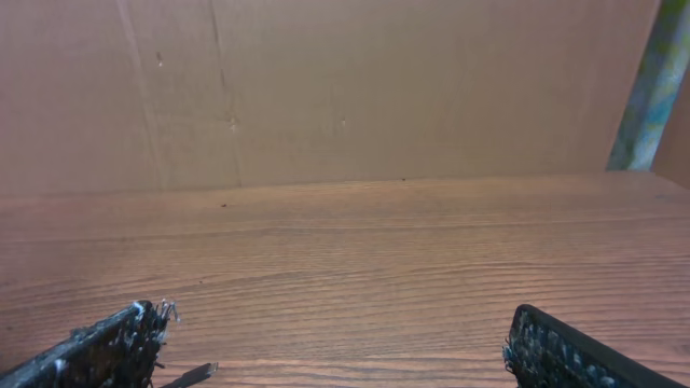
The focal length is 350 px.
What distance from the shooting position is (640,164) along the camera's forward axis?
62.1 centimetres

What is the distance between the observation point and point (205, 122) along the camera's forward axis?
0.600 m

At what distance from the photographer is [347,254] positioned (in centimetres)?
43.4

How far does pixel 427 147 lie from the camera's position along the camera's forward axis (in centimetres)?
61.6

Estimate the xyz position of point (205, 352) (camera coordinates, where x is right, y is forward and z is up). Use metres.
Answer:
(-0.122, 0.311, -0.144)

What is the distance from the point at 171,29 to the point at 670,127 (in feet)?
2.706

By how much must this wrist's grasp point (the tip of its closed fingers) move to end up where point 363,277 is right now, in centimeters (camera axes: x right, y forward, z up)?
(2.5, 29.9, -6.1)

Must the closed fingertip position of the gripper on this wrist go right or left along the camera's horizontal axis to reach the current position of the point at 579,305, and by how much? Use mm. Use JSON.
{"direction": "right", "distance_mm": 232}

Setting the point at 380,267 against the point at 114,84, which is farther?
the point at 114,84

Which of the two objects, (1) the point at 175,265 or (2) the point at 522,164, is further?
(2) the point at 522,164

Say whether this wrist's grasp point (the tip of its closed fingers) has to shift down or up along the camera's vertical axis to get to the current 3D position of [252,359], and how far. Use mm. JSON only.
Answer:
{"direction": "down", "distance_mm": 110}

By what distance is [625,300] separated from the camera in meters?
0.341

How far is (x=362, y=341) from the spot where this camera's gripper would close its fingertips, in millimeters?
242

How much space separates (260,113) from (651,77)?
64.4 centimetres

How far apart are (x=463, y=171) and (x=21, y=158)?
0.801 m

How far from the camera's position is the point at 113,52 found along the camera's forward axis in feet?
1.818

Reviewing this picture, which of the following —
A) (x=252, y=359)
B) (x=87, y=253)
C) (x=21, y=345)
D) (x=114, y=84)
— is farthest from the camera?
(x=114, y=84)

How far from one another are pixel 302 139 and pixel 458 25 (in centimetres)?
30.8

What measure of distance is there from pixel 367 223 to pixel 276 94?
10.41 inches

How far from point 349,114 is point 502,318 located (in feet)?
1.278

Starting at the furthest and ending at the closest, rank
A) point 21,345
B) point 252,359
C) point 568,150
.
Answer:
point 568,150, point 21,345, point 252,359

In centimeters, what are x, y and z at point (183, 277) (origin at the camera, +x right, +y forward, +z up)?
(-18.6, 41.0, -10.1)

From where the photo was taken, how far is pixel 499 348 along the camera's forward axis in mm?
299

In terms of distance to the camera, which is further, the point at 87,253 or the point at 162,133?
the point at 162,133

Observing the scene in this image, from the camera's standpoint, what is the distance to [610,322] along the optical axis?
1.042 feet

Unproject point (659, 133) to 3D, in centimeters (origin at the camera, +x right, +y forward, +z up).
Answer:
(54.2, 59.3, 10.1)

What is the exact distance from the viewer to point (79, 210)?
1.924 feet
